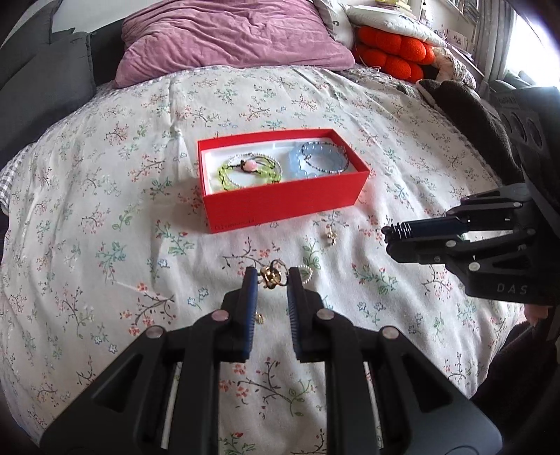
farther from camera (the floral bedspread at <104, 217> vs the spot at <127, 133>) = the spot at <127, 133>
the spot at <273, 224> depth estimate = 0.233 m
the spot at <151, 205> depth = 0.227 m
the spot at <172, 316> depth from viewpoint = 0.161 m
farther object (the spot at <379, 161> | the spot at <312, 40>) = the spot at <312, 40>
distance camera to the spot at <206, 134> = 0.316 m
